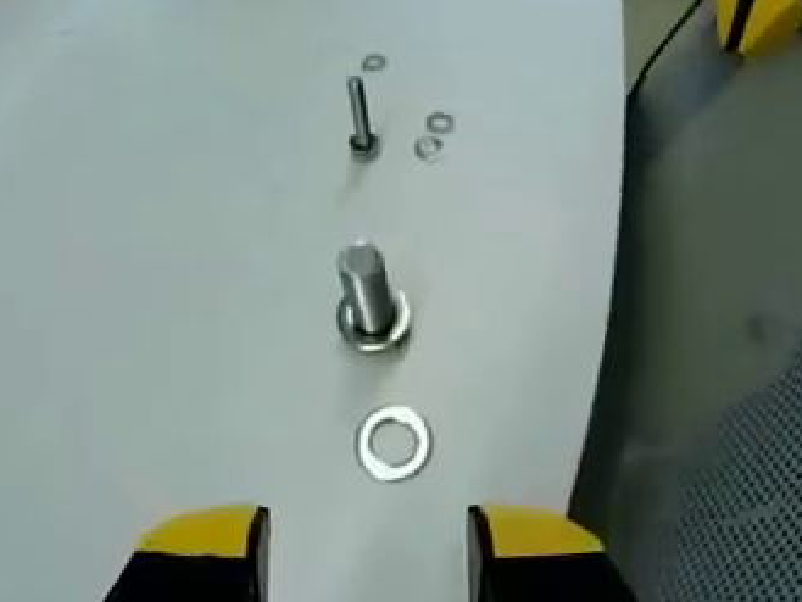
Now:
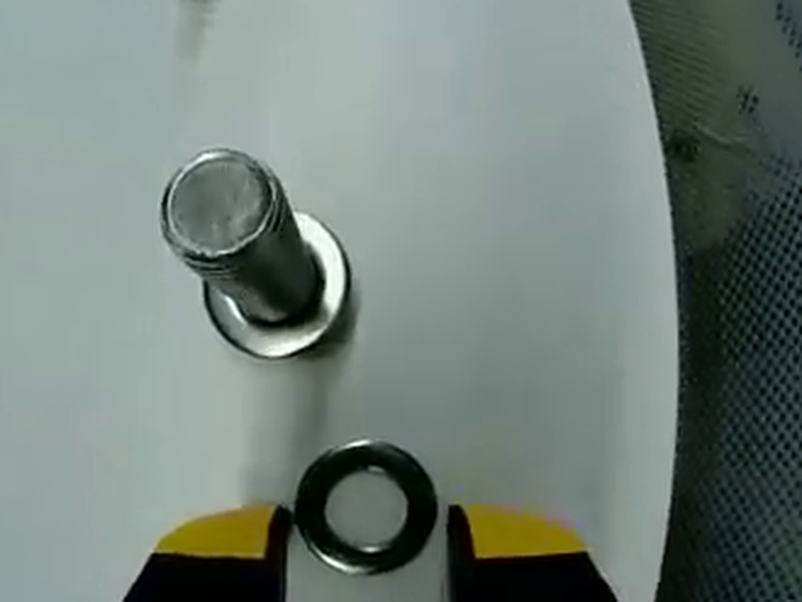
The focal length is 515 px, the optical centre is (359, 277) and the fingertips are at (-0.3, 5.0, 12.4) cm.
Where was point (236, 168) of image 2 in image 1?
[369, 249]
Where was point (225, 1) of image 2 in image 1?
[376, 166]
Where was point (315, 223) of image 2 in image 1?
[400, 293]
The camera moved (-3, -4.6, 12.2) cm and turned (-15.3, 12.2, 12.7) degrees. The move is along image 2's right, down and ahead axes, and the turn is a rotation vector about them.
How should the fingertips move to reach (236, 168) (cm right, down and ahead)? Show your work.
Match in image 1: (369, 249)
Lens distortion: small
Corrected for the turn = (369, 249) rotated by (15.3, -12.2, -12.7) degrees = (233, 115)
Disparity in y = 115 - 168 = -53 px
Pixels from centre = 115 - 277 = -162 px
Depth = (focal length * move down - pixels from centre * move ahead) / disparity = (515 * (-4.6) - (-162) * 12.2) / (-53) = (-2369 - (-1976.4)) / (-53) = -392.6 / (-53) = 7.4 cm
Right of the camera = (x - centre x) * depth / focal length = (236 - 359) * 7.4 / 515 = -1.8 cm
Down from the camera = (y - centre y) * depth / focal length = (168 - 277) * 7.4 / 515 = -1.6 cm
From the fingertips = (right, down, depth) - fingertips = (-1.8, -1.6, 7.4) - (-0.3, 5.0, 12.4) = (-1.5, -6.6, -5.0) cm
If I closed now, would that point be between the fingertips? no
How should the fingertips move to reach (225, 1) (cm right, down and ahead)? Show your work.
Match in image 1: (376, 166)
Lens distortion: too large to triangulate
Depth by eye ≈ 16.4 cm
Right of the camera ≈ -4.9 cm
Down from the camera ≈ -10.1 cm
From the fingertips = (right, down, depth) - fingertips = (-4.9, -10.1, 16.4) - (-0.3, 5.0, 12.4) = (-4.6, -15.1, 4.0) cm
If I closed now, would that point be between the fingertips? no
